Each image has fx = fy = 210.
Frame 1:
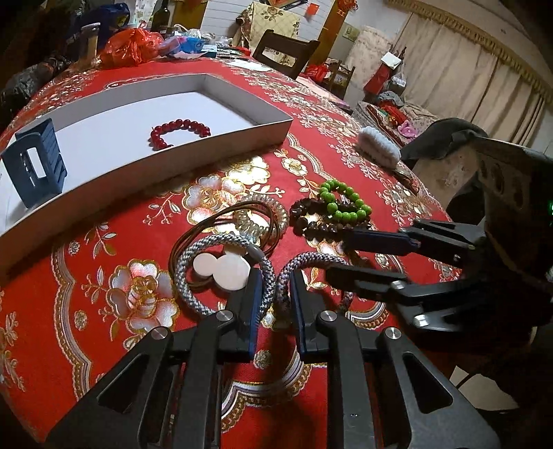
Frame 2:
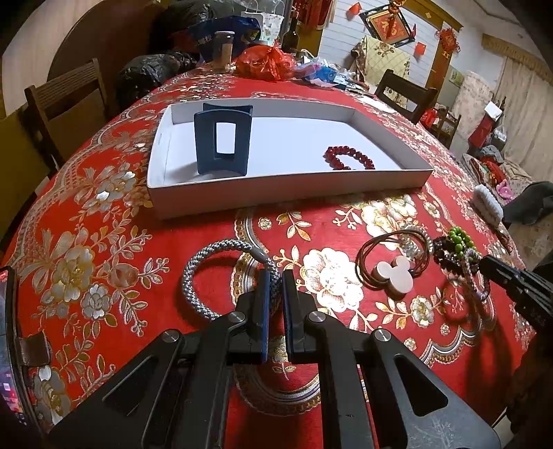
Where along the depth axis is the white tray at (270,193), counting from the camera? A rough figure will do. 17 cm.
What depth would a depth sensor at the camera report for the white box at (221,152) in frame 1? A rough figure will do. 19 cm.
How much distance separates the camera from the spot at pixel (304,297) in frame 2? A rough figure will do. 10 cm.
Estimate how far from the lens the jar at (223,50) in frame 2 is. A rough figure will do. 58 cm.
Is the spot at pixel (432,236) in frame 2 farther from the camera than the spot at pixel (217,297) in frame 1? Yes.
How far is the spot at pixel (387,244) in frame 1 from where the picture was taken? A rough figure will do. 15 cm.
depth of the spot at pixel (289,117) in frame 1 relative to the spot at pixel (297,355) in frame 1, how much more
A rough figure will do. 13 cm.
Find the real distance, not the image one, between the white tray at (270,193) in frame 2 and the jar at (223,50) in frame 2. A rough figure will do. 78 cm.
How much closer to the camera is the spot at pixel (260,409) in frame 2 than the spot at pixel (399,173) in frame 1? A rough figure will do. 22 cm.
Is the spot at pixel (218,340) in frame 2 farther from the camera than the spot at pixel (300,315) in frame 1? No.
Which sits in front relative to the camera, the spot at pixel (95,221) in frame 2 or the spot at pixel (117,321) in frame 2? The spot at pixel (117,321) in frame 2.
